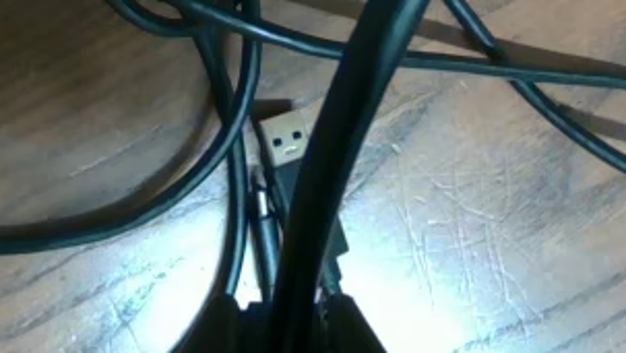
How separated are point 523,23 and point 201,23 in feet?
0.293

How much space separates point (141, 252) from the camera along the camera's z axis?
6.93 inches

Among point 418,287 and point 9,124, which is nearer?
point 9,124

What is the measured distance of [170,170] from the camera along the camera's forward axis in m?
0.173

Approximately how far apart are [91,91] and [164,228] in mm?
40

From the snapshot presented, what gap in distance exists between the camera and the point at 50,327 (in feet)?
0.575

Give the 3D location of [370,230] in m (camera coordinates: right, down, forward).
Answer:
(0.016, 0.014, 0.189)

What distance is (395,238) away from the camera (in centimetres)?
19.1

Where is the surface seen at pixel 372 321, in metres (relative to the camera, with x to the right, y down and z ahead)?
(0.016, 0.040, 0.194)

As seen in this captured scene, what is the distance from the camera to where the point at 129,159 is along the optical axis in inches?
6.70

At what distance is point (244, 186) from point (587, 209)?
0.101m

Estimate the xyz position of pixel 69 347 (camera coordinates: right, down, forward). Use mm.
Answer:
(-64, 44, 177)

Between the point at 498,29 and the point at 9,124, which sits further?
the point at 498,29

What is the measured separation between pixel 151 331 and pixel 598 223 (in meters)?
0.131

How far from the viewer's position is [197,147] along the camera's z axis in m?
0.173

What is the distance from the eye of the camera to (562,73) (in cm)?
18.8

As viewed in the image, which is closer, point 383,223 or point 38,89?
point 38,89

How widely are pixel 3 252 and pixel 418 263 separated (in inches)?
4.33

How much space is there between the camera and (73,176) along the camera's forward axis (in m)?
0.168

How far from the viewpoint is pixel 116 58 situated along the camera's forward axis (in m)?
0.164

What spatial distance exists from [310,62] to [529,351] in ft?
0.355
